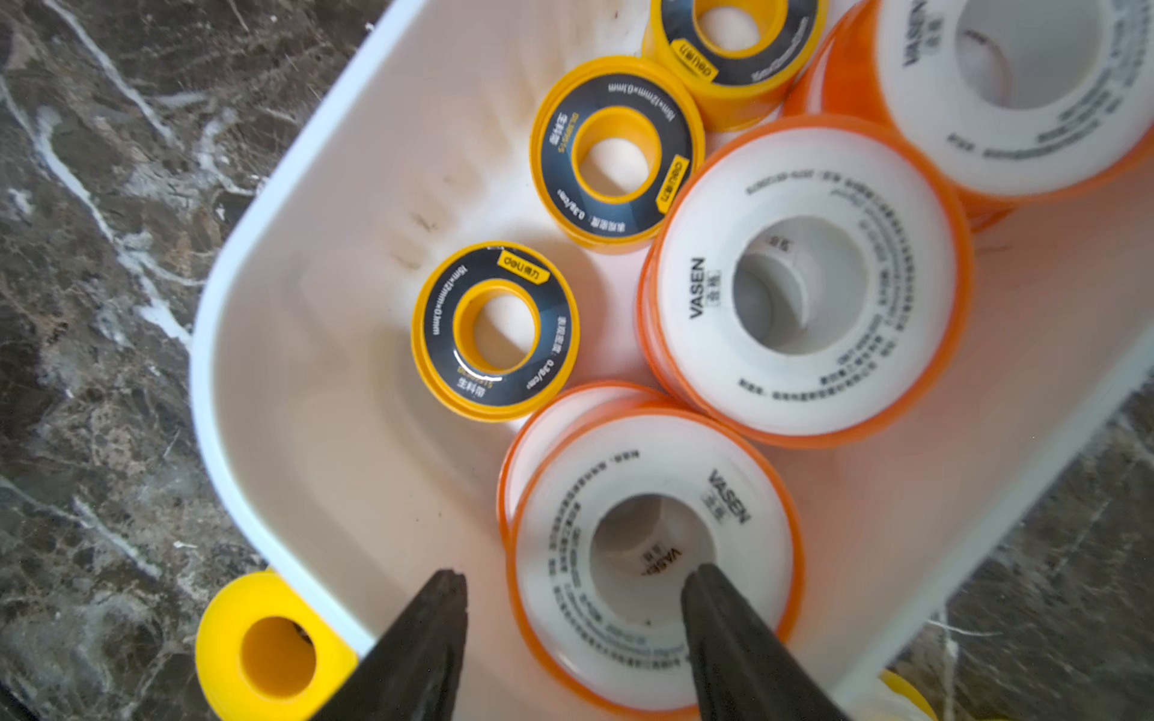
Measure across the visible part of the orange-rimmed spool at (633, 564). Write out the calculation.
Real size ≈ 7.2 cm
Endpoints: (528, 641), (770, 467)
Size in the image = √((770 − 528)² + (641 − 467)²) = 298 px
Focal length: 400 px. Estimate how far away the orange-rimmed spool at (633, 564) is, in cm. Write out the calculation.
Depth = focal length × real size ÷ size in the image = 400 × 7.2 ÷ 298 = 9.7 cm
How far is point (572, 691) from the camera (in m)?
0.10
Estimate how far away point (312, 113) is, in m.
0.16
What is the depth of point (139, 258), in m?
0.16
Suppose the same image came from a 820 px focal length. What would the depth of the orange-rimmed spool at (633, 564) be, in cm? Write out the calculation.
Depth = focal length × real size ÷ size in the image = 820 × 7.2 ÷ 298 = 19.8 cm
